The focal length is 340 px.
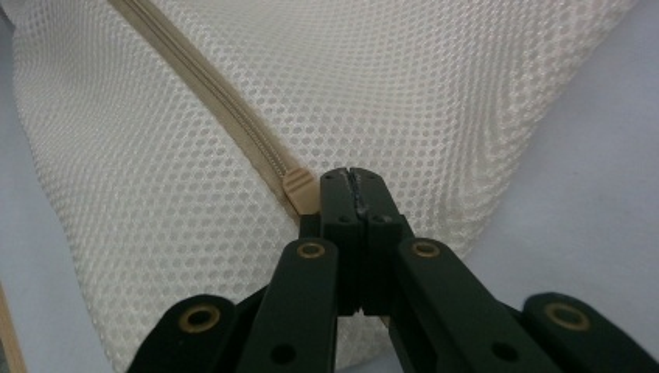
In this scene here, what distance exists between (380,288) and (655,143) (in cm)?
11.3

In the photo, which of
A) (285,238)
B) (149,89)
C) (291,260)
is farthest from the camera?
(149,89)

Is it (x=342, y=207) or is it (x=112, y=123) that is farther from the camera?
(x=112, y=123)

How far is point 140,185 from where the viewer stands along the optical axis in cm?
11.5

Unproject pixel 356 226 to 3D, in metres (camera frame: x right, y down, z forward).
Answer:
(0.007, 0.009, 0.078)

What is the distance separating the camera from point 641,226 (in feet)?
0.354

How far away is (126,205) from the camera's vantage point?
113 millimetres

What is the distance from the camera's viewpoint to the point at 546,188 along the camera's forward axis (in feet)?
0.393

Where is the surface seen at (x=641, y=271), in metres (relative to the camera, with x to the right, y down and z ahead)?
(0.097, 0.026, 0.103)

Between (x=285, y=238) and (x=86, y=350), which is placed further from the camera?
(x=86, y=350)

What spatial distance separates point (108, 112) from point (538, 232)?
171mm

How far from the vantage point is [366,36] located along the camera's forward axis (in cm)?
15.4

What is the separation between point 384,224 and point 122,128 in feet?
0.365

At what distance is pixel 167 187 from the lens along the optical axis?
0.111 metres

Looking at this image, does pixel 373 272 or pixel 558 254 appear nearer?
pixel 373 272

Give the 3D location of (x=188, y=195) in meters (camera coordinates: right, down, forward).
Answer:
(-0.045, 0.002, 0.108)

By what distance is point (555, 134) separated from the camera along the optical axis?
12.6 centimetres

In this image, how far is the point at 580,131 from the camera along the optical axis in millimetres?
124

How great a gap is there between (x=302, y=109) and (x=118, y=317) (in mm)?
88

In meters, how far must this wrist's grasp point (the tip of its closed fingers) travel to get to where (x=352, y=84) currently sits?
0.053

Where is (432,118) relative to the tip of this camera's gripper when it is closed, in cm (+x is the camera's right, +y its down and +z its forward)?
(2.8, -3.2, 0.7)

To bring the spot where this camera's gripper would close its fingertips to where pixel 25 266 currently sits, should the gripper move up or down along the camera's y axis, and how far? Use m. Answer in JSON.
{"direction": "down", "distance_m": 0.034}

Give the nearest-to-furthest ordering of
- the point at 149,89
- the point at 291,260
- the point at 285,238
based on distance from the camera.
the point at 291,260, the point at 285,238, the point at 149,89

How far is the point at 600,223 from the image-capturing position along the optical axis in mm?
111

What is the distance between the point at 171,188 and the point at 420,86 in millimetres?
97

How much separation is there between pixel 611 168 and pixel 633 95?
0.102ft

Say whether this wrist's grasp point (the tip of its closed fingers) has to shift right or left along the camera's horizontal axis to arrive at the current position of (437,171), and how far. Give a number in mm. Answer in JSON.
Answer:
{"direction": "right", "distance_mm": 26}
